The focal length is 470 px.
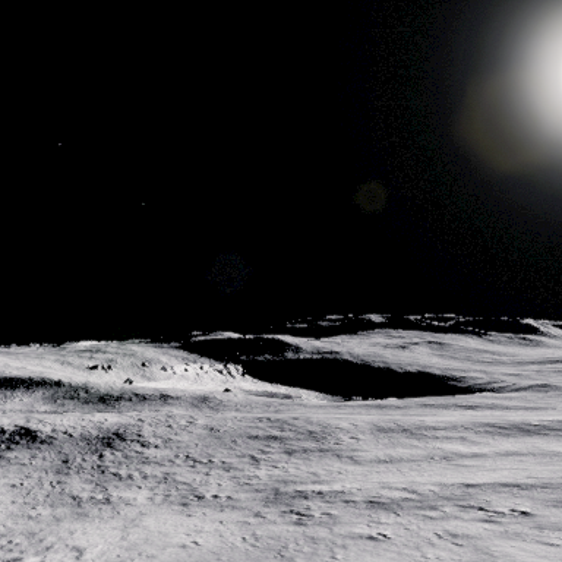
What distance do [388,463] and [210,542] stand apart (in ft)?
64.9

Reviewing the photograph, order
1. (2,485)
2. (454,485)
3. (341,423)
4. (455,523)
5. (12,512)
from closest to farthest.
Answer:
(455,523) < (454,485) < (12,512) < (2,485) < (341,423)

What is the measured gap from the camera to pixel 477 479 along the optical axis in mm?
26067

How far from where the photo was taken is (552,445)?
39.4m

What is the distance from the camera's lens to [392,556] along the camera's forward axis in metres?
14.6

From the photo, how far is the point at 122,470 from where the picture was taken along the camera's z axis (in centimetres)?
3697

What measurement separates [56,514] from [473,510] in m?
21.1

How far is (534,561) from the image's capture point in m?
13.2

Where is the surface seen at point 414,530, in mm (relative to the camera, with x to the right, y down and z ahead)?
(4810, 8679, 17224)

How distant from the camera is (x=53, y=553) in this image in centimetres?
1927

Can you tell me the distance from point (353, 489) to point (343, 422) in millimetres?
30575

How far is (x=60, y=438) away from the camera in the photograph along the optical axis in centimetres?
4852

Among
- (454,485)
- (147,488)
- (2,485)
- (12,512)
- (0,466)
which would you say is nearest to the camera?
(454,485)

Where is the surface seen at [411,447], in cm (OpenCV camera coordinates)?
(1156, 1420, 4162)

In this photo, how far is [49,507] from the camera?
28517 millimetres

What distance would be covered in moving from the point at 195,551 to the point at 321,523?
16.4 feet

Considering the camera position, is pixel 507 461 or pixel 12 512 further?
pixel 507 461

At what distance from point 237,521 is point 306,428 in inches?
1259

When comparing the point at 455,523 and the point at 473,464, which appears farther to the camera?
the point at 473,464

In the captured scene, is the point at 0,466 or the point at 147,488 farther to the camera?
the point at 0,466

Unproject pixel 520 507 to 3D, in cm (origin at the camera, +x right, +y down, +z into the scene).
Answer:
(962, 892, 1911)

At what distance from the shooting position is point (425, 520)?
18481 millimetres

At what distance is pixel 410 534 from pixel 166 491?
18.4 meters
